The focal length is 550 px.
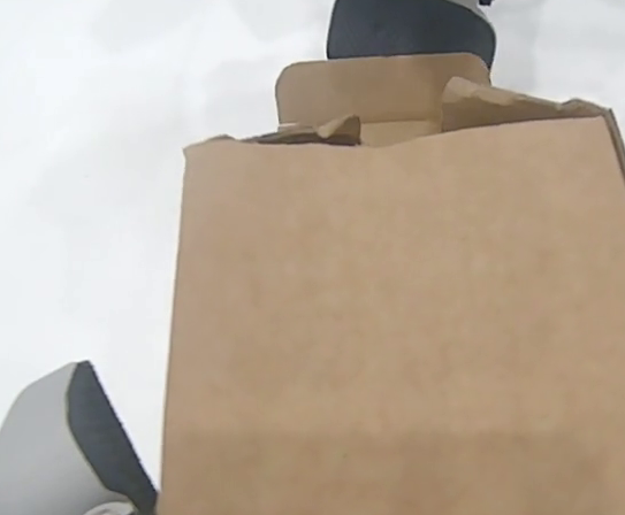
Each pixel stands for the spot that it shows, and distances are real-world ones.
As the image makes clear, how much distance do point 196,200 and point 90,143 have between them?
15.9cm

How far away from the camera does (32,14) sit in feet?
1.00

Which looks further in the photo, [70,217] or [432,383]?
[70,217]

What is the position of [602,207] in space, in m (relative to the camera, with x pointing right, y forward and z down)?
(0.049, 0.091, -0.009)

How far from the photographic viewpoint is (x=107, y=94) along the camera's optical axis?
0.26m

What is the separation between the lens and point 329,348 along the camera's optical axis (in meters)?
0.08

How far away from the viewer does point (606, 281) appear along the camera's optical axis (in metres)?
0.08

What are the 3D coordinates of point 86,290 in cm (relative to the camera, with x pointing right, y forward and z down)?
(-7.7, 20.5, 1.2)

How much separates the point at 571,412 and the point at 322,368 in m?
0.04

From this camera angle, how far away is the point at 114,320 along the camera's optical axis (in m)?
0.20

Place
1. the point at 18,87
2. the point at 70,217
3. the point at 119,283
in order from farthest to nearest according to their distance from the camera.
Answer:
the point at 18,87, the point at 70,217, the point at 119,283

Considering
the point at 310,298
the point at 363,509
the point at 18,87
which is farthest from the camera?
the point at 18,87

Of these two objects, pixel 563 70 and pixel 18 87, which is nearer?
pixel 563 70

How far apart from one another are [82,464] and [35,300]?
5.31 inches

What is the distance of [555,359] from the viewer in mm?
76

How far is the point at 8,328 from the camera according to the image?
20.1 cm

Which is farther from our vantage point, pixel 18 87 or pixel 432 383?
pixel 18 87

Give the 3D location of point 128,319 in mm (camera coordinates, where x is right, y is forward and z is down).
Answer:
(-61, 194, 21)

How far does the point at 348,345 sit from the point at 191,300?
0.090 feet

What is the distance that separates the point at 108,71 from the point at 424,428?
24.3 cm

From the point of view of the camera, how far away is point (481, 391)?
0.08m

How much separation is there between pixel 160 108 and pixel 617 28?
19.7 centimetres

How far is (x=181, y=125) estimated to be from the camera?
0.801ft
